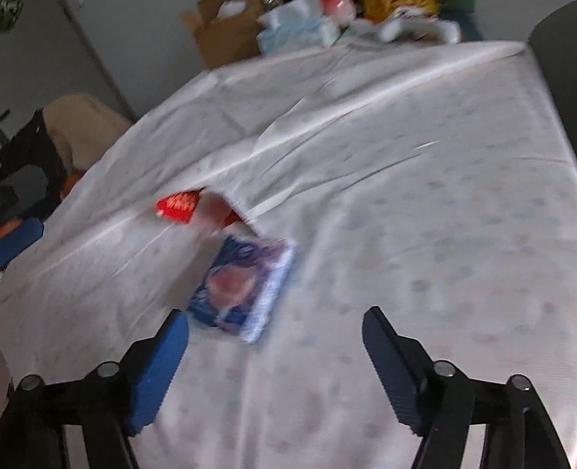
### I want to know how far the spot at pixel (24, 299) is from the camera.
about 28.2 cm

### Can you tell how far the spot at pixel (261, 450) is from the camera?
about 12.8 cm

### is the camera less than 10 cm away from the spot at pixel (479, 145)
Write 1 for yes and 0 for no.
0

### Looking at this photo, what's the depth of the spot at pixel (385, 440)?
about 11.5 cm

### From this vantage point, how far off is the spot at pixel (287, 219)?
about 22.9 cm

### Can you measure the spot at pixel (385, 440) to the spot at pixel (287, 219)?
about 16.9 cm

